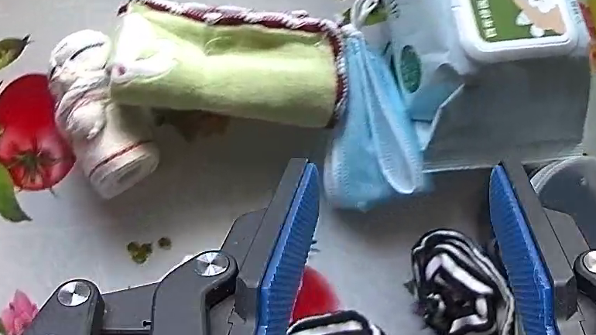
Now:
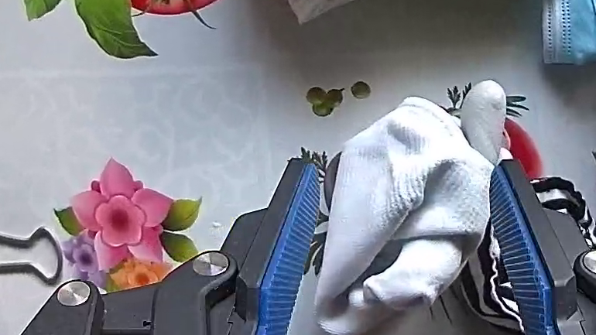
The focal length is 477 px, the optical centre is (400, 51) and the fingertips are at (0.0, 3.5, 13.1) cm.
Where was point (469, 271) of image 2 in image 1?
out of view
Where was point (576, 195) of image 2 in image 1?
[371, 328]
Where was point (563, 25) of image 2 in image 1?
[338, 177]
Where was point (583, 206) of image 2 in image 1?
out of view
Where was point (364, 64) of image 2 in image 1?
[168, 222]
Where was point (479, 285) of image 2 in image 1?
out of view
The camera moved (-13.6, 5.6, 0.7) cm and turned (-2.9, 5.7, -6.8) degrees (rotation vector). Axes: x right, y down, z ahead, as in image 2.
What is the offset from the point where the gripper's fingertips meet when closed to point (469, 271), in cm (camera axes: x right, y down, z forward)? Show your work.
In image 1: out of view, so can't triangulate
Depth: about 18.1 cm
Right of the camera: about 2.9 cm
Down from the camera: about 9.1 cm
Offset = (right, down, depth) - fingertips = (2.9, 9.1, 18.1) - (0.0, 3.5, 13.1) = (2.9, 5.6, 5.0) cm
Between the fingers? no
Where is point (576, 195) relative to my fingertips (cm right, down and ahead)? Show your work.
In image 1: (371, 328)
Lens distortion: too large to triangulate
Depth: about 20.5 cm
Right of the camera: about 8.2 cm
Down from the camera: about 6.7 cm
Offset = (right, down, depth) - fingertips = (8.2, 6.7, 20.5) - (0.0, 3.5, 13.1) = (8.2, 3.2, 7.4) cm
Between the fingers? no
